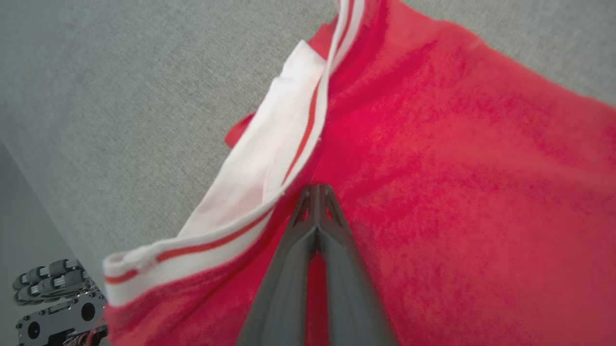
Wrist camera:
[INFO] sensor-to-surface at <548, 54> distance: 115 mm
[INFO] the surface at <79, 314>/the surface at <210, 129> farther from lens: the surface at <79, 314>
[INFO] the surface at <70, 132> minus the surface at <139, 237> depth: 25 mm
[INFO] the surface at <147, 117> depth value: 145 mm
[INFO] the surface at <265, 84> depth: 133 mm
